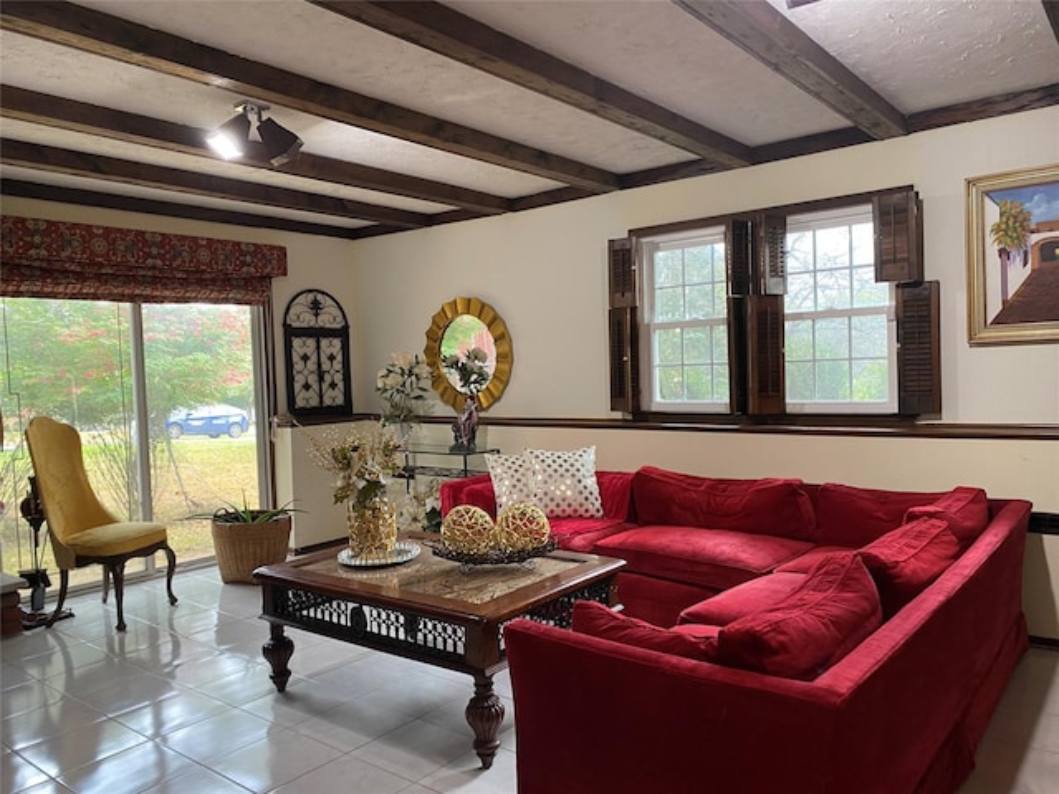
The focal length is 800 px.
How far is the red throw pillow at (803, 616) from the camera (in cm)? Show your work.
Edge pixels: (717, 661), (864, 562)
Real span ≈ 38.7 cm
Span in pixels = √((864 − 717)² + (661 − 562)²) = 177 px
Depth = focal length × real span ÷ span in pixels = 800 × 38.7 ÷ 177 = 174.9 cm
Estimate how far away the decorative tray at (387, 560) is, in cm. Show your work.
Edge pixels: (336, 560), (421, 550)
Real span ≈ 35.2 cm
Span in pixels = √((421 − 336)² + (560 − 550)²) = 86 px
Depth = focal length × real span ÷ span in pixels = 800 × 35.2 ÷ 86 = 327.4 cm
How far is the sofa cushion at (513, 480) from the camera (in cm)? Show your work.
Edge pixels: (486, 455), (498, 514)
Real span ≈ 33.6 cm
Span in pixels = √((498 − 486)² + (514 − 455)²) = 60 px
Depth = focal length × real span ÷ span in pixels = 800 × 33.6 ÷ 60 = 448.0 cm
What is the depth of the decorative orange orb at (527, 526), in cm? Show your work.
Edge pixels: (496, 526), (550, 526)
Real span ≈ 21.5 cm
Span in pixels = 550 − 496 = 54 px
Depth = focal length × real span ÷ span in pixels = 800 × 21.5 ÷ 54 = 318.5 cm
